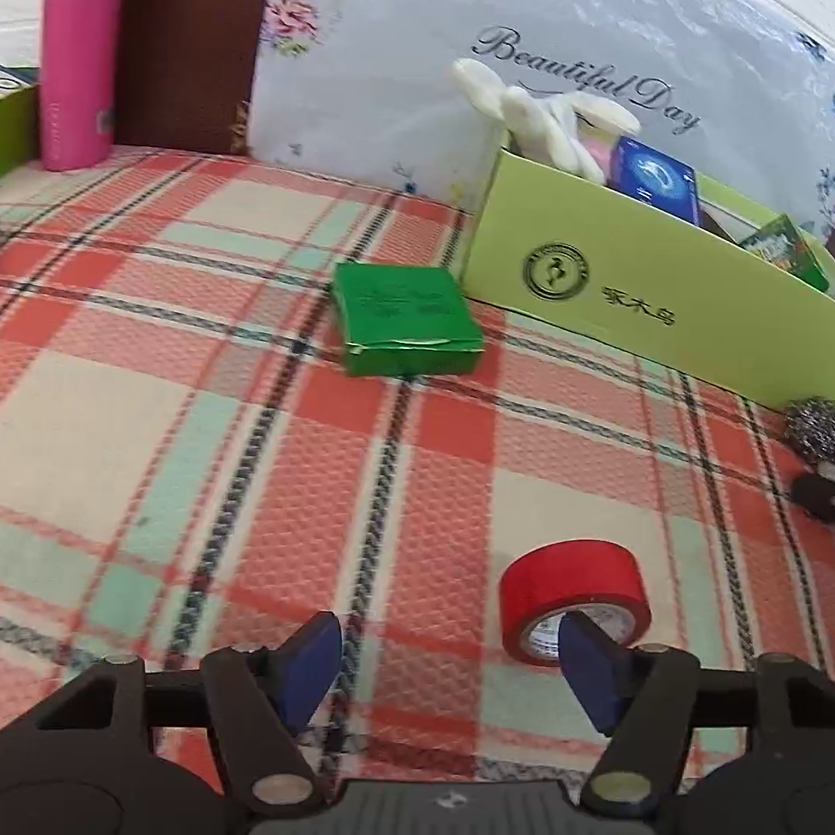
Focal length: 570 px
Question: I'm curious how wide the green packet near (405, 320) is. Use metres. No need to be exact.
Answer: 0.06

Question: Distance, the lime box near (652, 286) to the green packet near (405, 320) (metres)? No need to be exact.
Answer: 0.14

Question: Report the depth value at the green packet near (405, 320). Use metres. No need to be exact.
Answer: 0.25

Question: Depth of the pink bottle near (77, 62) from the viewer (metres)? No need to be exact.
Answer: 0.27

